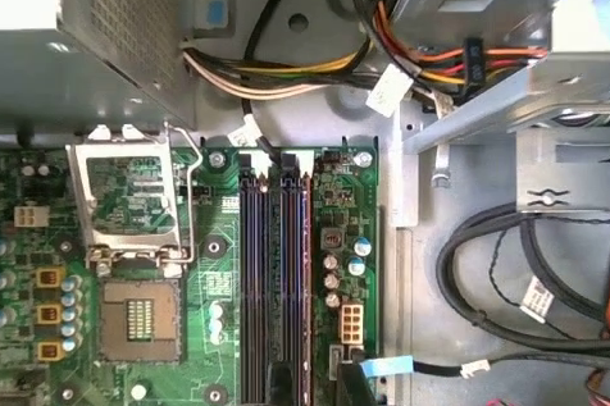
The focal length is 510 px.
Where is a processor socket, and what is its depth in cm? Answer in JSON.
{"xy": [137, 319], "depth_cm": 25.5}
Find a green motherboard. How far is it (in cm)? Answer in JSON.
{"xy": [0, 295], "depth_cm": 25.7}
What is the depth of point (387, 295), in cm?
26.3
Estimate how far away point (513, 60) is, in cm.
23.2
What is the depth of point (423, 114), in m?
0.254
